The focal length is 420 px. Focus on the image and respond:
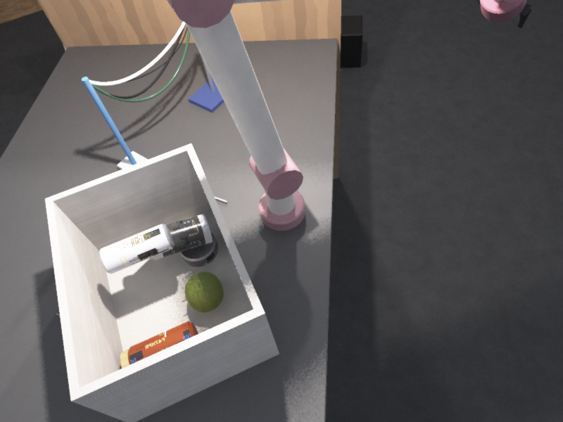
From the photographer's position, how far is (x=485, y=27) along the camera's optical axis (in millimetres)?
2506

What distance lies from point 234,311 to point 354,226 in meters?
1.042

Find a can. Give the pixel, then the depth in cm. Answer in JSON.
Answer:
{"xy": [136, 249], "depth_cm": 80.8}

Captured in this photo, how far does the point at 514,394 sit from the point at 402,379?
1.187 feet

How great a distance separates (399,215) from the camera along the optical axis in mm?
1837

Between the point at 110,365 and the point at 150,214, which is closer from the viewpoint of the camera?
the point at 110,365

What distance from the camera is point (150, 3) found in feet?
4.398

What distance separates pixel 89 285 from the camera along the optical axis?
826 mm

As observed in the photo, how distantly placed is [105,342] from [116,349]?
4.7 cm

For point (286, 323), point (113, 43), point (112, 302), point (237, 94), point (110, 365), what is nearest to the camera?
point (237, 94)

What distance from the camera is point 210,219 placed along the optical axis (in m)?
1.021

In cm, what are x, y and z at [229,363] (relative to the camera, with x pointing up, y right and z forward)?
(-27.2, -9.3, 75.3)

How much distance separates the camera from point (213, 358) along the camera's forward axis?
70.2 centimetres

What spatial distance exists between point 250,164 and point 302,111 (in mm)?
383

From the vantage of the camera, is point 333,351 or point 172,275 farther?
point 333,351

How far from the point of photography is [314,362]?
0.812m

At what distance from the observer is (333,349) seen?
1.543m

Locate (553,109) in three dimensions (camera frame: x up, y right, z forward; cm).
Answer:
(50.3, 134.4, 209.4)
